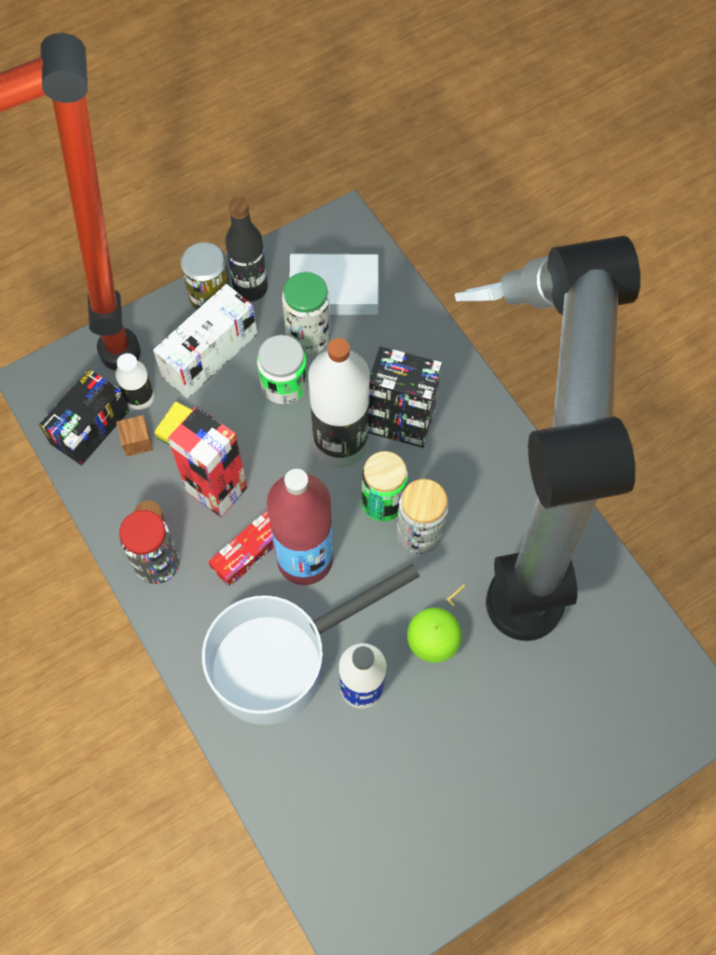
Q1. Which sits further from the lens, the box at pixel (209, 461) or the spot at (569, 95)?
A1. In terms of distance to the camera, between the spot at (569, 95) and the box at pixel (209, 461) the larger belongs to the spot at (569, 95).

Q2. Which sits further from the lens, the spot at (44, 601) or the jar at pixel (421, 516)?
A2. In terms of distance to the camera, between the jar at pixel (421, 516) and the spot at (44, 601) the larger belongs to the spot at (44, 601).

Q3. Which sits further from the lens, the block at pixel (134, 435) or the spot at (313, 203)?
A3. In terms of distance to the camera, between the spot at (313, 203) and the block at pixel (134, 435) the larger belongs to the spot at (313, 203).

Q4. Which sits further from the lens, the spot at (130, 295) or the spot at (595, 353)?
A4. In terms of distance to the camera, between the spot at (595, 353) and the spot at (130, 295) the larger belongs to the spot at (130, 295).

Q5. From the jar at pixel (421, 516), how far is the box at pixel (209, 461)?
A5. The distance separating the jar at pixel (421, 516) and the box at pixel (209, 461) is roughly 0.32 m.

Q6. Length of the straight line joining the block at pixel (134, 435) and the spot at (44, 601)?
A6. Straight-line distance, the block at pixel (134, 435) to the spot at (44, 601): 0.79 m.

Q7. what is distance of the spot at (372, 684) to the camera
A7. The camera sees the spot at (372, 684) at a depth of 1.56 m.

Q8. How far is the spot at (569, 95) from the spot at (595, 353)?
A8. The Euclidean distance from the spot at (569, 95) to the spot at (595, 353) measures 1.87 m.

